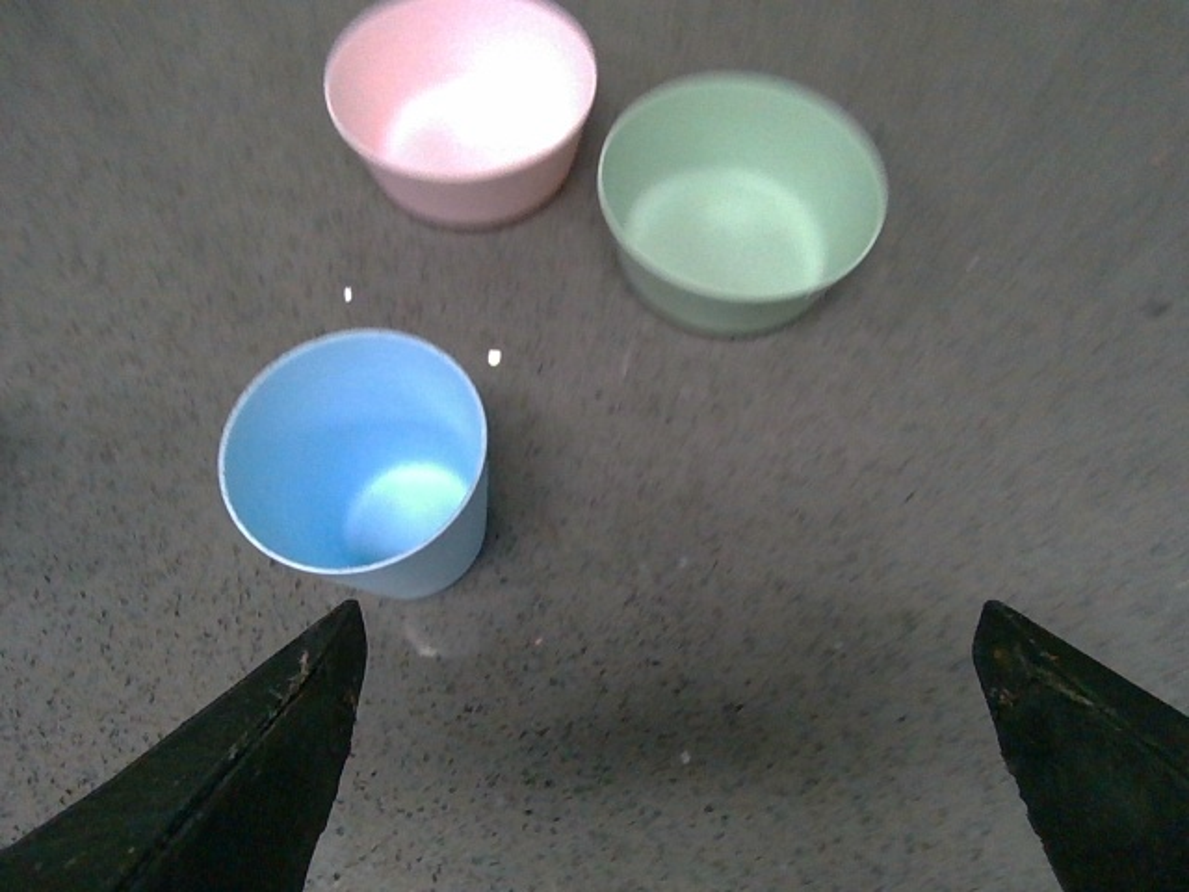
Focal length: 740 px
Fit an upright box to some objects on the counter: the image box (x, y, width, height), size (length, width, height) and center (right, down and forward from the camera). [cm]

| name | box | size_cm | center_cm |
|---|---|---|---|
| green bowl | [598, 72, 290, 264] | [12.3, 11.4, 4.3] | [6.2, -10.2, 32.8] |

